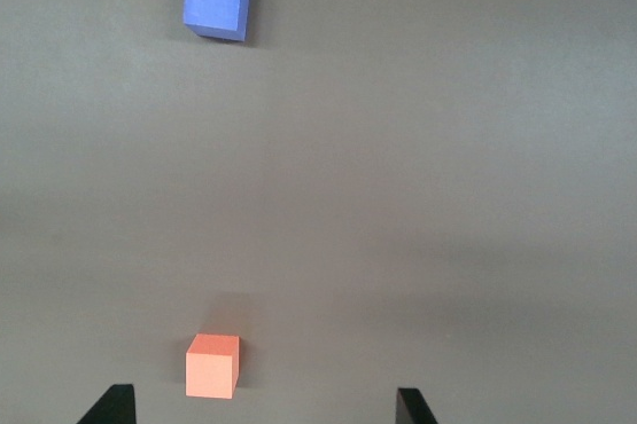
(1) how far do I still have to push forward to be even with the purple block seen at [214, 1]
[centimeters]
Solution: approximately 34.3 centimeters
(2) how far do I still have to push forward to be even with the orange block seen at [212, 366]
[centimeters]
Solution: approximately 39.9 centimeters
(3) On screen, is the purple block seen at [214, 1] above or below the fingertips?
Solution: above
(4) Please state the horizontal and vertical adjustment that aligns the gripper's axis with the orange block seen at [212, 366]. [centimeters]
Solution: left 9.8 centimeters, then down 15.9 centimeters
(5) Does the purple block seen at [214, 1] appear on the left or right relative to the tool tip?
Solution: left
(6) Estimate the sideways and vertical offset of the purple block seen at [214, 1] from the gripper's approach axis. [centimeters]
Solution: left 7.7 centimeters, then up 27.2 centimeters
